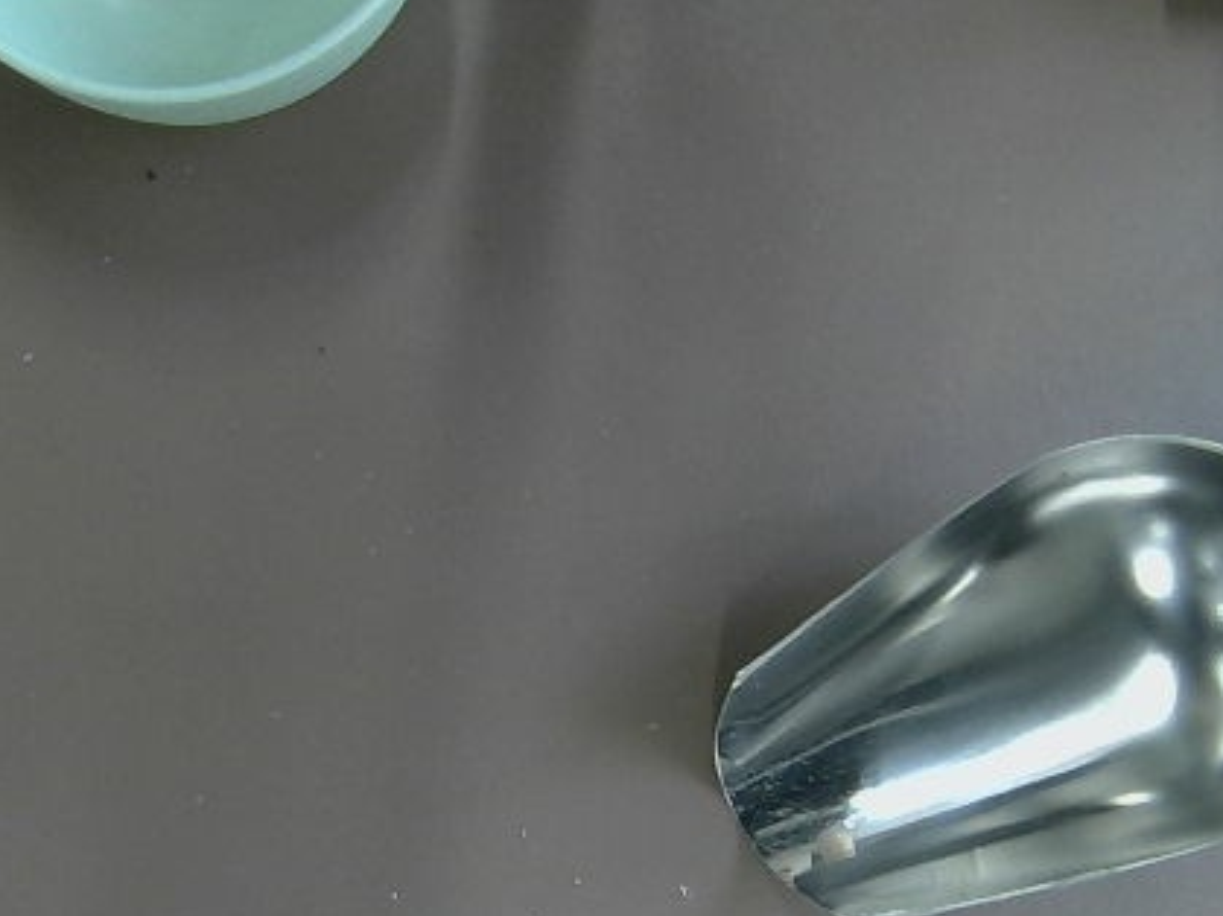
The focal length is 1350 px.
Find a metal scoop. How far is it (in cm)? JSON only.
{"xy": [1101, 672], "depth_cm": 32.5}
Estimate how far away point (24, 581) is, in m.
0.356
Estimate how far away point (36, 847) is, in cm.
35.5
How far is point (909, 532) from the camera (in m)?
0.351
